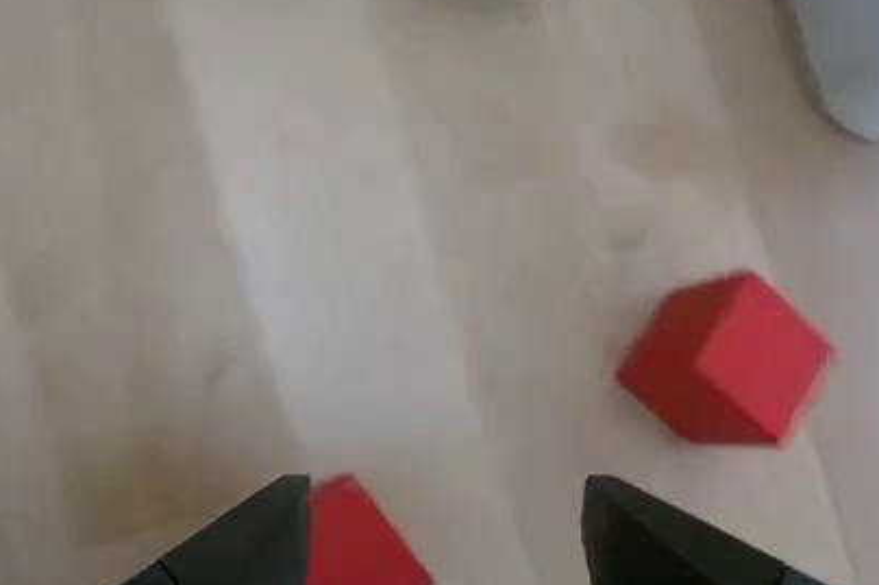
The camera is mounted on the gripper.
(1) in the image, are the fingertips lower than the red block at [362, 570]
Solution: no
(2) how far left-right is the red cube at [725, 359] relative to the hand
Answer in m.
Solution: 0.066 m right
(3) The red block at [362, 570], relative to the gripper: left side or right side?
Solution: left
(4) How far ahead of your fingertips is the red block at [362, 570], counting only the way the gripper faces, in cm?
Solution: about 2.0 cm
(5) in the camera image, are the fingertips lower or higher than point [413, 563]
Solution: higher
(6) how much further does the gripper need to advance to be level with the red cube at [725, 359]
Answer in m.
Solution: about 0.051 m
